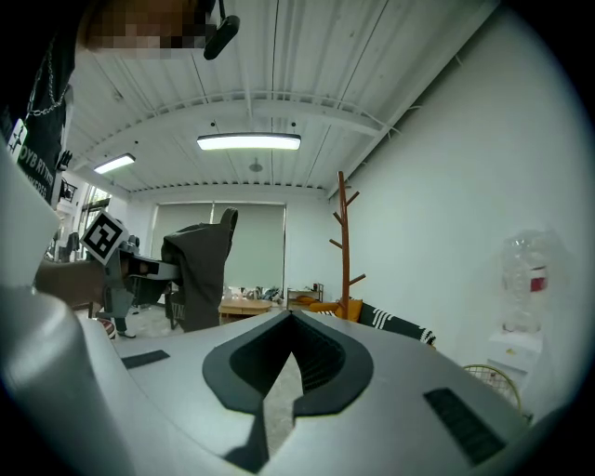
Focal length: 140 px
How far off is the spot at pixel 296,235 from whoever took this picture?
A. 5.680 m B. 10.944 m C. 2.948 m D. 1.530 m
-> C
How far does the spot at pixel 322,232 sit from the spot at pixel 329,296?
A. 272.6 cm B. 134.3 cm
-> B
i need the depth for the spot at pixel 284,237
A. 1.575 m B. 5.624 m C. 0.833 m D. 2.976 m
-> D
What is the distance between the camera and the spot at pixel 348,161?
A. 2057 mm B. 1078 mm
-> A
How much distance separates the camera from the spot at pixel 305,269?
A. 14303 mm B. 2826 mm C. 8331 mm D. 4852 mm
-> B
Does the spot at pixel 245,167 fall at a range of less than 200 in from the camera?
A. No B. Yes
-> B
